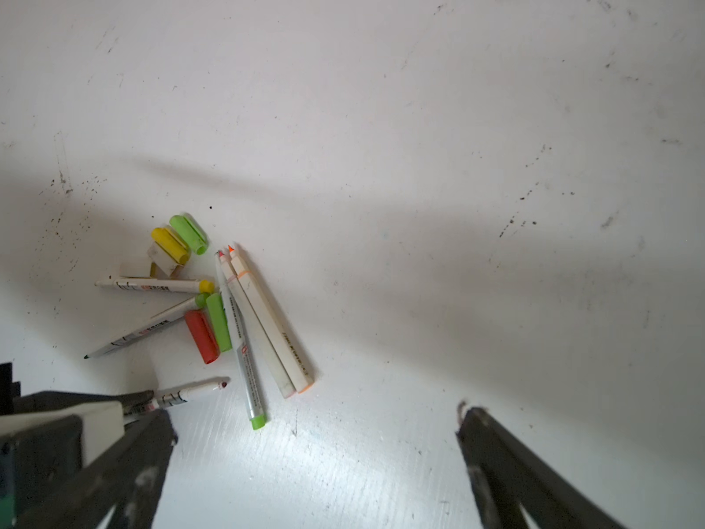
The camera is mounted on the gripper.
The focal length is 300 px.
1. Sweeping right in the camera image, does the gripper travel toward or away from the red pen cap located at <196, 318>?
Away from
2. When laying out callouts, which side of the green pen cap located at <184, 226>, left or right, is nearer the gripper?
Right
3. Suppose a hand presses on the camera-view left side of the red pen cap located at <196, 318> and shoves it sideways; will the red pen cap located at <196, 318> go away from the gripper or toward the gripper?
Toward the gripper
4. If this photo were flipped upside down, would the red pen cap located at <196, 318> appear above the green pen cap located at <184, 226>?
Yes
